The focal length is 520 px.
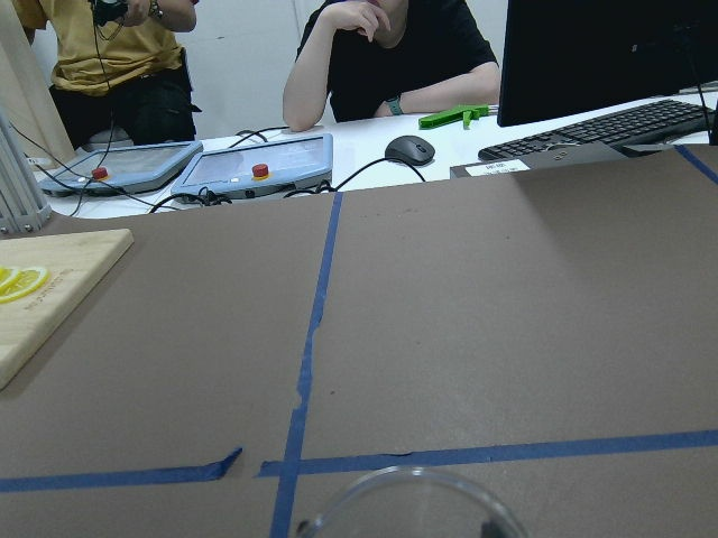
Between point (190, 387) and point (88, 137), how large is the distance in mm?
1528

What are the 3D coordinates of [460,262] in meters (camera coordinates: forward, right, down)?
(0.467, 0.090, -0.004)

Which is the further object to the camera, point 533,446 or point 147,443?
point 147,443

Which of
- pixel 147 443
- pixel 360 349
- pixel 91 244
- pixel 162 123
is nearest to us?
pixel 147 443

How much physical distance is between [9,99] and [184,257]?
3.180ft

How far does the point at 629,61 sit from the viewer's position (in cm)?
65.5

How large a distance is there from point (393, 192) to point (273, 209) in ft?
0.478

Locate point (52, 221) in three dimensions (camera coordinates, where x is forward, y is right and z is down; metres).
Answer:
(0.645, -0.384, -0.057)

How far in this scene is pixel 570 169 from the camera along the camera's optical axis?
60.7 centimetres

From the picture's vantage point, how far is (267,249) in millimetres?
537

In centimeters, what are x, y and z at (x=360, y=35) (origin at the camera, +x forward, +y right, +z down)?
(125.3, 0.1, -56.1)

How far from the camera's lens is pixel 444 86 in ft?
3.983

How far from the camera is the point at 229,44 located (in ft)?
7.584

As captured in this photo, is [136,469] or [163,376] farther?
[163,376]

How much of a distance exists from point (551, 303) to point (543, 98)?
35.3 centimetres

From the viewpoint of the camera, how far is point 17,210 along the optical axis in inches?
24.61

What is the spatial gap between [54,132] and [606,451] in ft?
4.600

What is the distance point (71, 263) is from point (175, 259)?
10.1 centimetres

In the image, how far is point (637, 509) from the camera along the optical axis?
253 mm

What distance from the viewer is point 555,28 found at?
60.0cm

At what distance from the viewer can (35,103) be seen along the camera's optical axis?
122.2 cm

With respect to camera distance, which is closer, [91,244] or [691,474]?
[691,474]

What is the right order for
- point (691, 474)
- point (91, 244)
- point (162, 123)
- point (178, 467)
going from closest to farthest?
1. point (691, 474)
2. point (178, 467)
3. point (91, 244)
4. point (162, 123)
